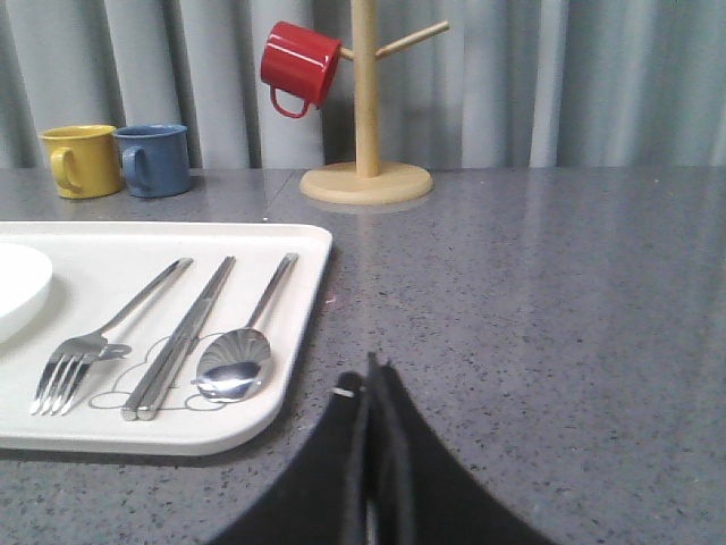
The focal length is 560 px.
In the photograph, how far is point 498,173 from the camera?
677 millimetres

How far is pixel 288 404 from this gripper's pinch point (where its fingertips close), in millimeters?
163

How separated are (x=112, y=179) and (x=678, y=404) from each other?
1.861 feet

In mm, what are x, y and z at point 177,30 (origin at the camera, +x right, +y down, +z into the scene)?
(-219, -276, 677)

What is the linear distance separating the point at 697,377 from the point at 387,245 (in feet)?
0.788

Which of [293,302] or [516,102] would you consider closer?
[293,302]

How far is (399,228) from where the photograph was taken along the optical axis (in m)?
0.498

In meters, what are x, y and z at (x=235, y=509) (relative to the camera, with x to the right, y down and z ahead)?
(-0.047, 0.094, 0.213)

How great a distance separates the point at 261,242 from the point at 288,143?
27.8cm

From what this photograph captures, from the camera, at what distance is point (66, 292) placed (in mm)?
384

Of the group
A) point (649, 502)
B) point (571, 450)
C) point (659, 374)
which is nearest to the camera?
point (649, 502)

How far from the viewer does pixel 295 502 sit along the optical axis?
2.74 inches

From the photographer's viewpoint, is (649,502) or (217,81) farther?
(217,81)

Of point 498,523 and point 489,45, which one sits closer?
point 498,523

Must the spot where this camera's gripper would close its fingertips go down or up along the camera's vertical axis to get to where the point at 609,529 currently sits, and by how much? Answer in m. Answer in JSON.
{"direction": "down", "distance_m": 0.064}

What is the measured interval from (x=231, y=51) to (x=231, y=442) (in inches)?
22.32

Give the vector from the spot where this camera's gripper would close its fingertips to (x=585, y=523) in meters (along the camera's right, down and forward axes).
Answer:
(0.079, 0.063, 0.087)

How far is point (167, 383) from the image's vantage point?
28.1cm

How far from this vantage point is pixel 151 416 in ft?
0.849

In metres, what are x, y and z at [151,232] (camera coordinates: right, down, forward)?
(-0.177, -0.023, 0.479)

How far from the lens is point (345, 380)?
106 millimetres

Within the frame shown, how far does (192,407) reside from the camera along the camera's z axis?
268 mm

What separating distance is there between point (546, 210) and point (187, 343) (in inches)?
14.48

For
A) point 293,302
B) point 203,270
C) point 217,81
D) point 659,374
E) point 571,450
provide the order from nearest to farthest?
point 571,450, point 659,374, point 293,302, point 203,270, point 217,81

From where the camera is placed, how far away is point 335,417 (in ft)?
0.302

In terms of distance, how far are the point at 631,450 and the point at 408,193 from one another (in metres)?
0.381

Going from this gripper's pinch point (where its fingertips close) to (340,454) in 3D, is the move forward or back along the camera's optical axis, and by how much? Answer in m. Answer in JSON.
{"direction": "back", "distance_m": 0.036}
